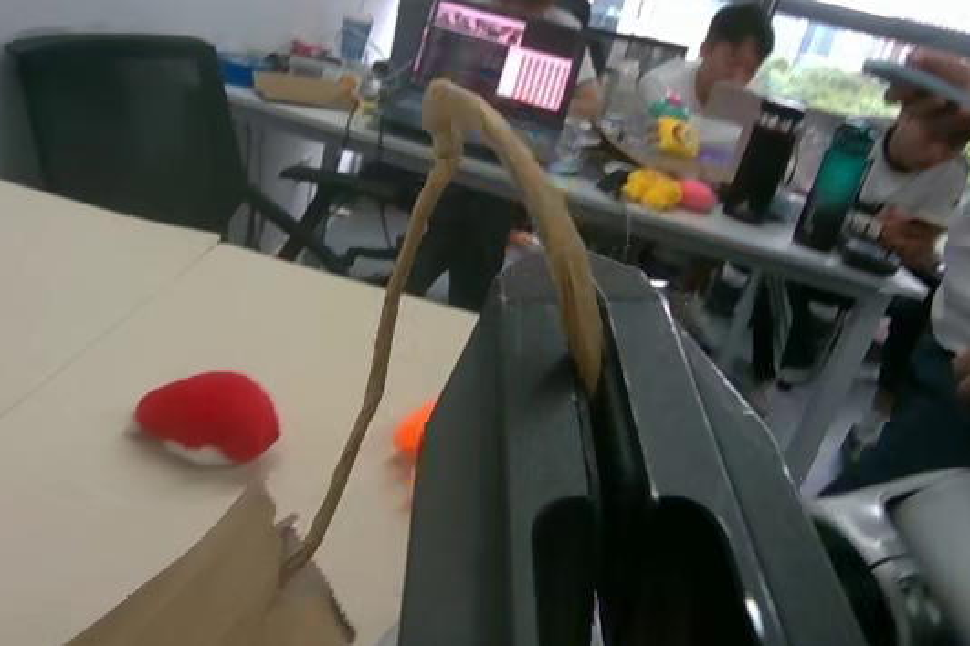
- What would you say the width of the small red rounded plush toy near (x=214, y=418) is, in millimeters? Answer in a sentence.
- For the small red rounded plush toy near (x=214, y=418), the width is 56mm.
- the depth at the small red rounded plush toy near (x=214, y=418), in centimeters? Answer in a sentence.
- Looking through the camera, the small red rounded plush toy near (x=214, y=418) is about 43.7cm away.
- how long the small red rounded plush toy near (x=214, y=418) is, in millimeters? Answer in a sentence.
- In real life, the small red rounded plush toy near (x=214, y=418) is about 90mm long.
